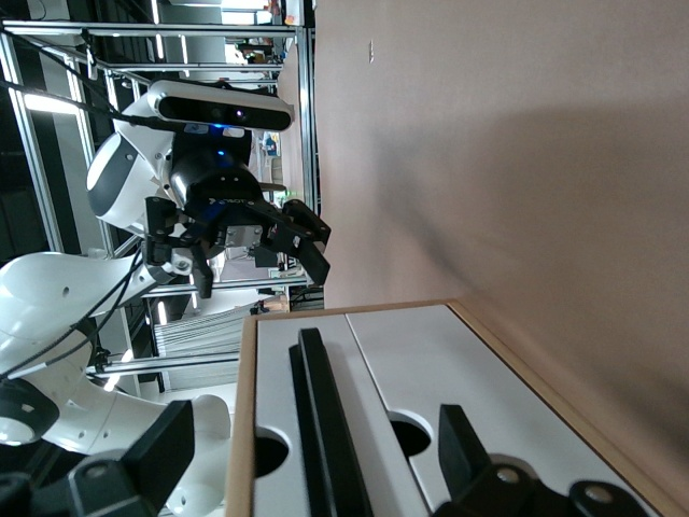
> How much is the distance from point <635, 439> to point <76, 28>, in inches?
83.8 in.
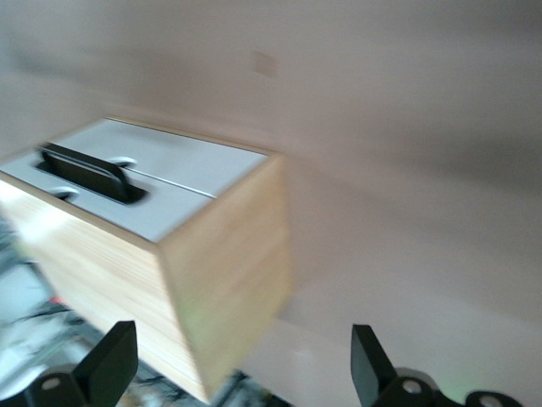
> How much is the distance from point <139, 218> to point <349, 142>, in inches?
8.9 in.
